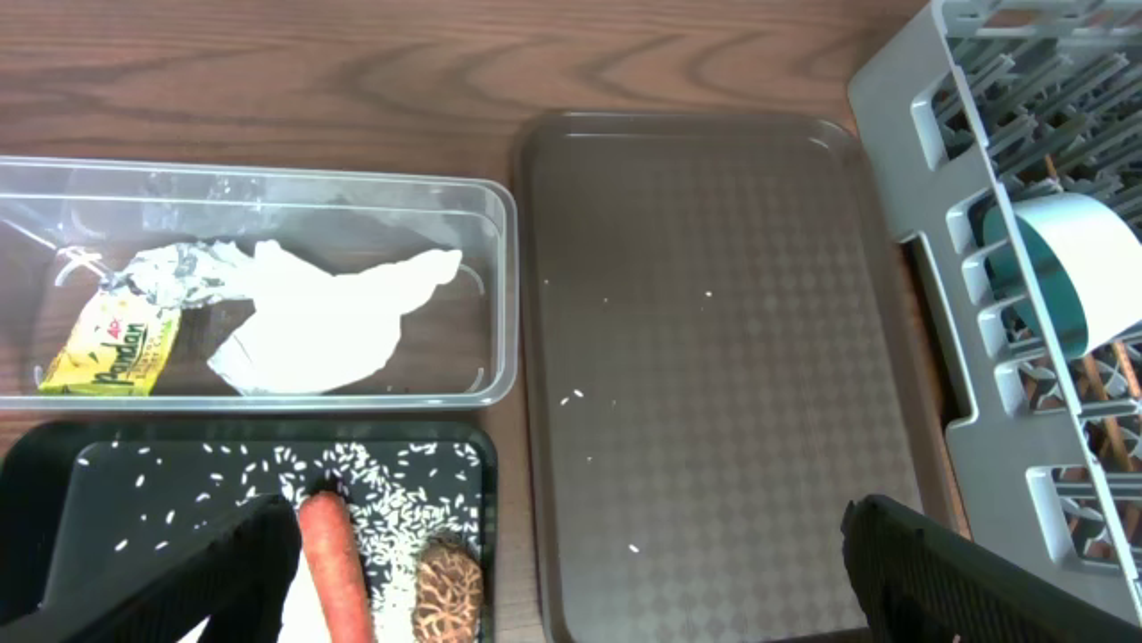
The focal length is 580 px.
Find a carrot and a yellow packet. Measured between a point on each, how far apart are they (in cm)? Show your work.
Carrot: at (323, 517), depth ≈ 33.9 cm
Yellow packet: at (109, 363), depth ≈ 32.6 cm
Difference in the image plane ≈ 14.8 cm
Depth difference = 33.9 - 32.6 = 1.3 cm
Distance = √(difference in the image plane² + depth difference²) = √(14.8² + 1.3²) = 14.9 cm
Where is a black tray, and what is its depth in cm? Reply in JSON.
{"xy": [93, 475], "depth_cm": 35.2}
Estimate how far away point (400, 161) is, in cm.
44.1
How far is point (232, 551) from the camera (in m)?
0.077
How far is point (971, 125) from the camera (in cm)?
40.5
